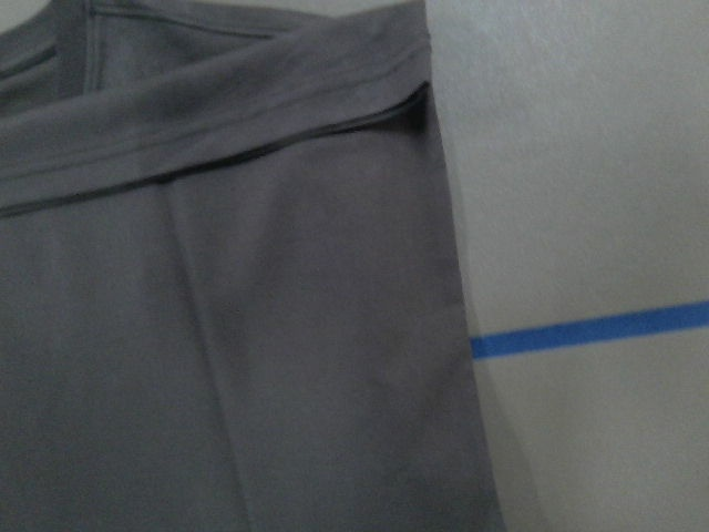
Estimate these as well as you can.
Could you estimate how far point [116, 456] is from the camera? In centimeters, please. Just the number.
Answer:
24.3
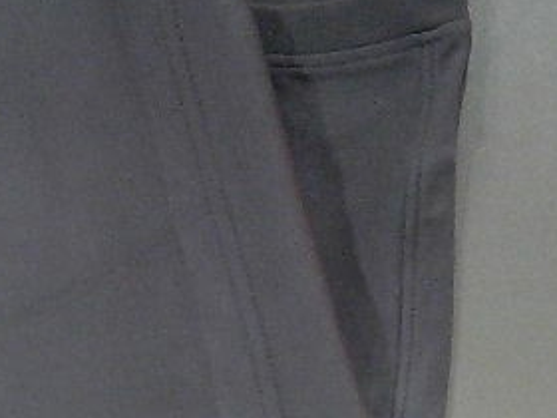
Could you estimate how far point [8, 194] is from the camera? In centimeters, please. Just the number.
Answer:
33.2
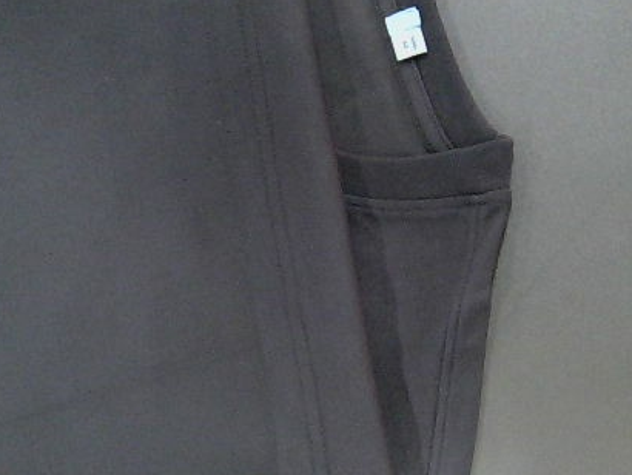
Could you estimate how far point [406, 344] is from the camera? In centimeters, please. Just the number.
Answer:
26.3
